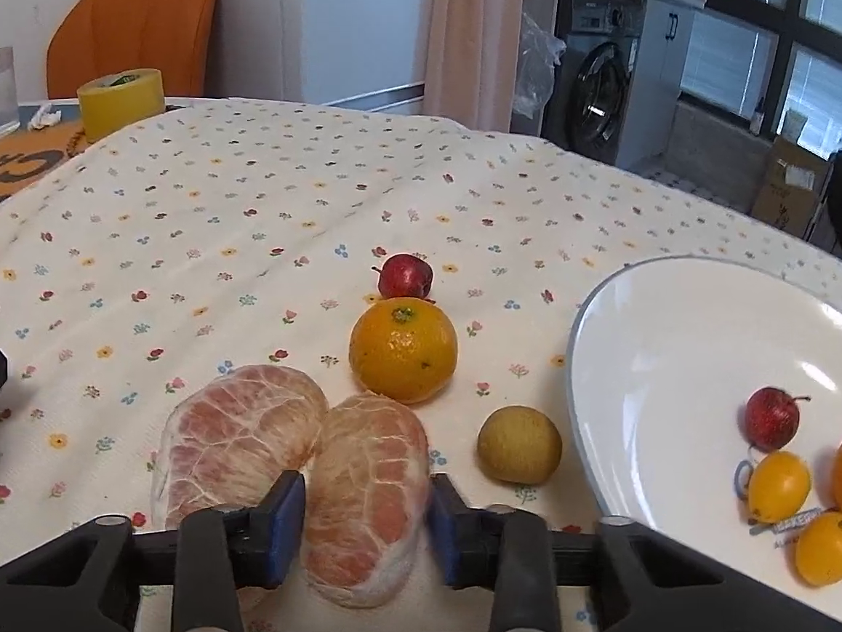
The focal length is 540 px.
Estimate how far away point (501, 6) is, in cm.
97.3
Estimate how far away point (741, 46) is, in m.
1.793
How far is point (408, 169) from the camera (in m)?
0.349
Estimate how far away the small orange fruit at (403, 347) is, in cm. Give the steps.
True size ≈ 3.8 cm
Opposite edges: (353, 329), (455, 367)
Apparent size = √((455 - 353)² + (367 - 329)²) = 109 px
Depth = focal length × true size / apparent size = 540 × 3.8 / 109 = 18.8 cm
